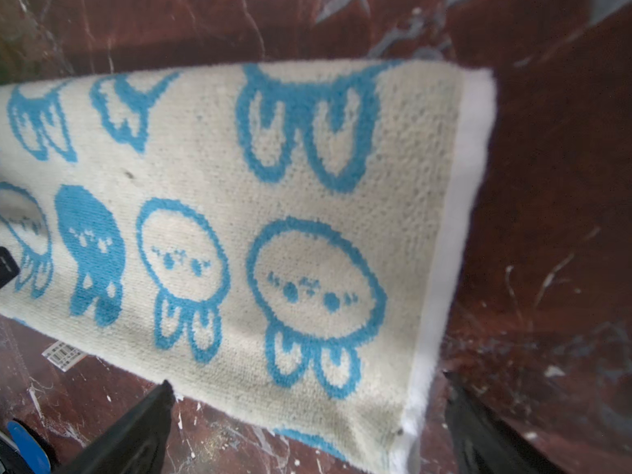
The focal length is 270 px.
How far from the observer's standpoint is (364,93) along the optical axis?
0.07 meters

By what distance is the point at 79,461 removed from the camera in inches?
2.40

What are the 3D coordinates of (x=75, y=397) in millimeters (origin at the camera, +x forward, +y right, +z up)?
(223, -204, -127)

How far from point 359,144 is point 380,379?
0.07 metres

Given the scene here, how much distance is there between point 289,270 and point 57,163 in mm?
113

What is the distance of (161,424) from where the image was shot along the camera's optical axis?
84 millimetres

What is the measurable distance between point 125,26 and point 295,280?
0.388ft

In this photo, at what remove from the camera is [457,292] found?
9.1 centimetres

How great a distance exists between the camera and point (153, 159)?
95 mm

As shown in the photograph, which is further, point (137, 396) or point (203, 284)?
point (137, 396)

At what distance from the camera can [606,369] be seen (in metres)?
0.08

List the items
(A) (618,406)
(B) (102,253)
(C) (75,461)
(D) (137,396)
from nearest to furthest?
(C) (75,461) < (A) (618,406) < (B) (102,253) < (D) (137,396)

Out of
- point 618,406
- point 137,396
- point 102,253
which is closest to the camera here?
point 618,406

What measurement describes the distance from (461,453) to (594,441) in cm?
4.2

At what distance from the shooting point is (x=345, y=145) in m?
0.07

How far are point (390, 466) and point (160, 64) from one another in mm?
163

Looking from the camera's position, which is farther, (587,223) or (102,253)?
(102,253)

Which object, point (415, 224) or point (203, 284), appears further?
point (203, 284)

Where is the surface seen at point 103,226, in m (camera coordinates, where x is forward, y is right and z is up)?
(0.121, -0.096, 0.004)

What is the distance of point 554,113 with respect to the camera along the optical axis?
0.235ft

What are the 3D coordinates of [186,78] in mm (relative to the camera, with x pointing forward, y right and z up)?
(82, -40, 45)

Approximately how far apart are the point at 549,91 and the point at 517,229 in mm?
33

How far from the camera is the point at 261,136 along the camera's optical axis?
0.08 meters
